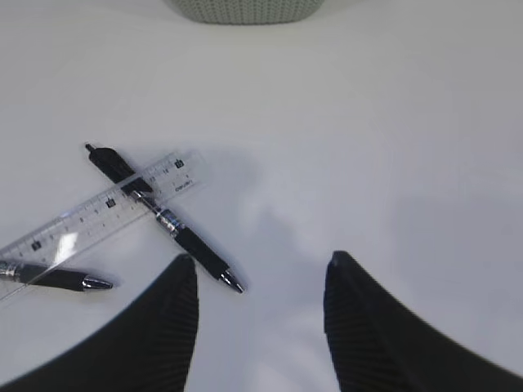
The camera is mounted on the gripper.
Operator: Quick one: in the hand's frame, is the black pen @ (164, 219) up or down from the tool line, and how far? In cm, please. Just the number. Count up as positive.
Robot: -5.5
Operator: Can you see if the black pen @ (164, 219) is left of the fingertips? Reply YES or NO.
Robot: YES
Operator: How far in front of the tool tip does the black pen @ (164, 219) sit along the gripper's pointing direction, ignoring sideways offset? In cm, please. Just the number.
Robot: 12.4
